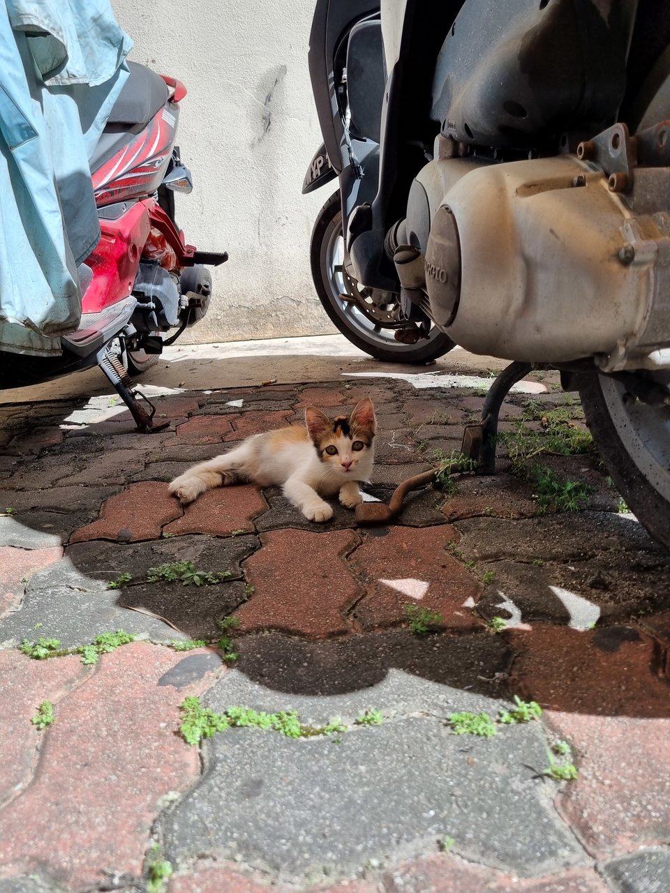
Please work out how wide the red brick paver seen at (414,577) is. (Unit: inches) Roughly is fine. 5
